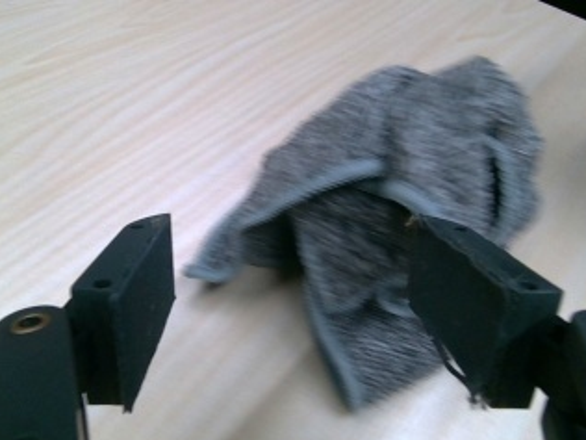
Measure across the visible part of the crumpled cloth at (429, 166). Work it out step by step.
Physical size ≈ 11.9 cm
Opposite edges: (310, 312), (505, 74)
Apparent size = √((505 − 310)² + (312 − 74)²) = 308 px
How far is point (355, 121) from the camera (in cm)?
14.3
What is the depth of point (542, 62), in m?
0.33
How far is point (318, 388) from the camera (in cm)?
15.8
